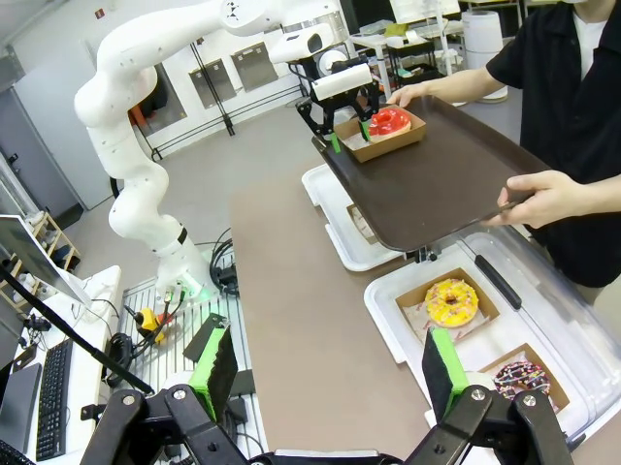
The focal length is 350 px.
Is the spot at (405, 17) farther from the camera than the spot at (343, 407), or is it the other way around? spot at (405, 17)
Estimate the distance that separates the spot at (557, 106) and the spot at (224, 103). Measure in cm. Digits only. 382.0
The spot at (499, 366) or the spot at (224, 103): which one is nearer the camera? spot at (499, 366)
